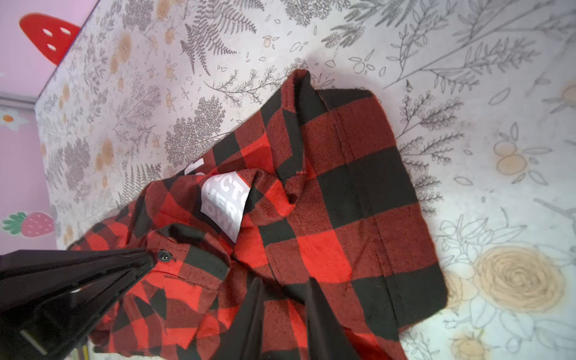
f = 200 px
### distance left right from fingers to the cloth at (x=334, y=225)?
41 millimetres right

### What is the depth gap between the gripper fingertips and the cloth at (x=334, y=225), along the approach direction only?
65 millimetres

